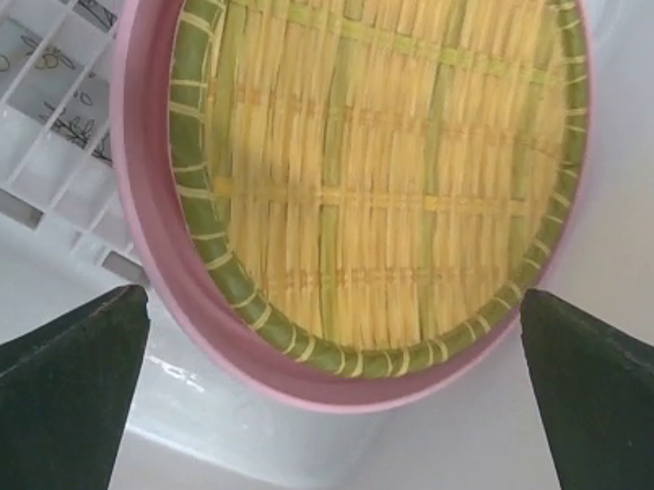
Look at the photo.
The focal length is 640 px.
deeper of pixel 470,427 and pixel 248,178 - Pixel 470,427.
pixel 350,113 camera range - 21 centimeters.
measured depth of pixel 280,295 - 20 centimeters.
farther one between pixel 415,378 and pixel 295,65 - Pixel 415,378.
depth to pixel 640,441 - 9 centimeters.
